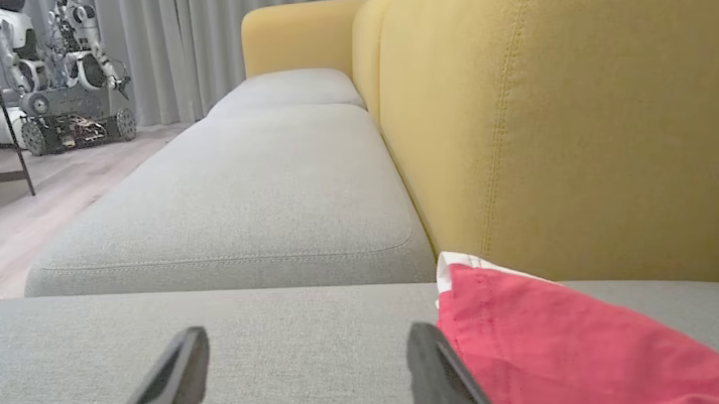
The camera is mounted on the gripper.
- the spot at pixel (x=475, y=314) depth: 0.22 metres
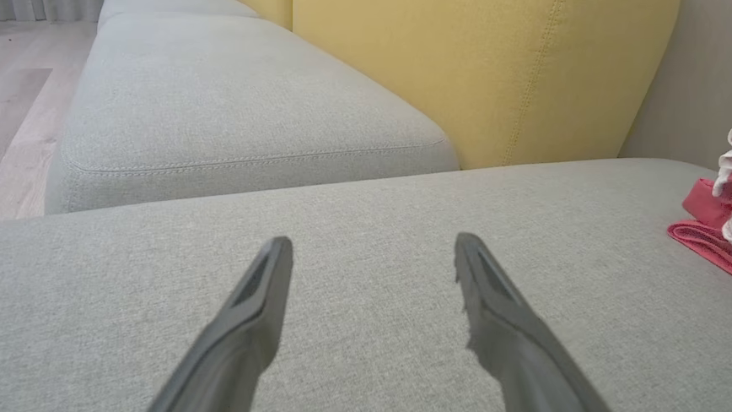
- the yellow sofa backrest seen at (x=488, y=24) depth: 0.63 metres
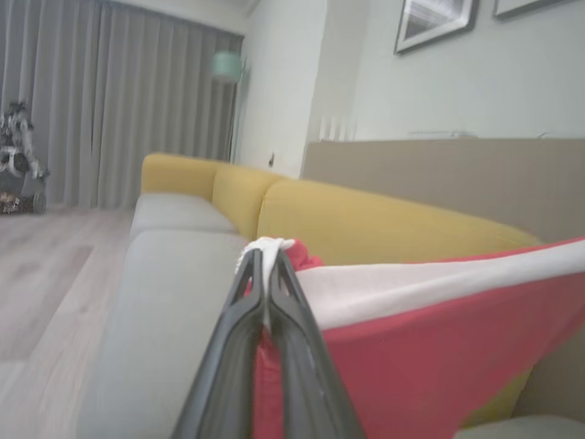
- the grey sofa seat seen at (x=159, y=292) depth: 0.74 metres
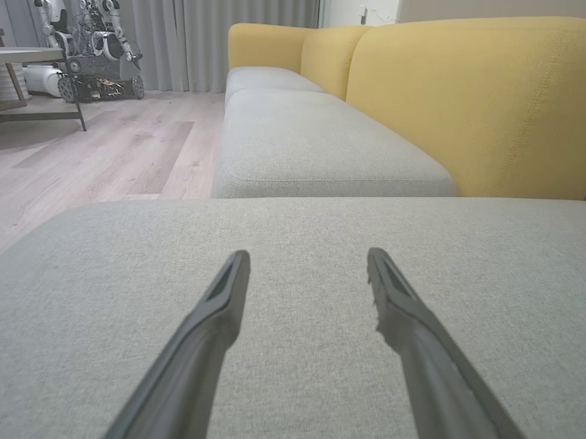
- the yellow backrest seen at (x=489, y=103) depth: 0.65 metres
